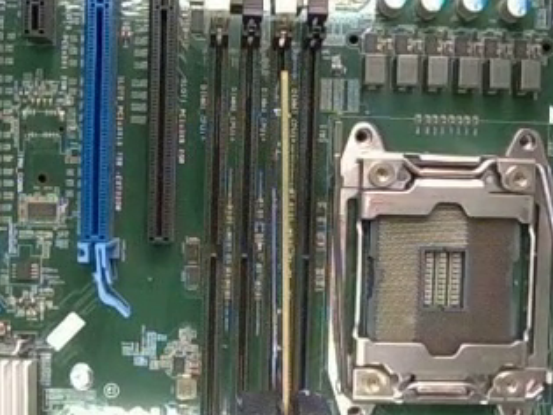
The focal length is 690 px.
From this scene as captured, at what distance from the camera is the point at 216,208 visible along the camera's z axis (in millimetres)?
230

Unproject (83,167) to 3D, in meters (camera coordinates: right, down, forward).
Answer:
(-0.062, -0.013, 0.221)

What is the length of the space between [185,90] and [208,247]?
0.053 meters

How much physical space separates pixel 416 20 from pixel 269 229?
3.40 inches

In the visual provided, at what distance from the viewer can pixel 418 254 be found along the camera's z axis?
0.236 meters

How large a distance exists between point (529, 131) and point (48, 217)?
16.5 centimetres

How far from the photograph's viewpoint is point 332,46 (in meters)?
0.233

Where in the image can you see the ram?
[285, 227]

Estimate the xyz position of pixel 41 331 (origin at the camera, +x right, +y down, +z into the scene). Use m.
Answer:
(-0.079, 0.042, 0.229)

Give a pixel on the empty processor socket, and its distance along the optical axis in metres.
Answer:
(445,271), 0.238 metres

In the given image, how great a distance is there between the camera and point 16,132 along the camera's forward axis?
226mm

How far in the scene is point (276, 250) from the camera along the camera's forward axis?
0.233 m

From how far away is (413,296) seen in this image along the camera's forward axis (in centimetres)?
23.6

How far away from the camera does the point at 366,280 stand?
0.773ft

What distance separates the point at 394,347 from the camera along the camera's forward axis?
0.234m

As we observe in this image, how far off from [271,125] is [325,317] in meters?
0.067
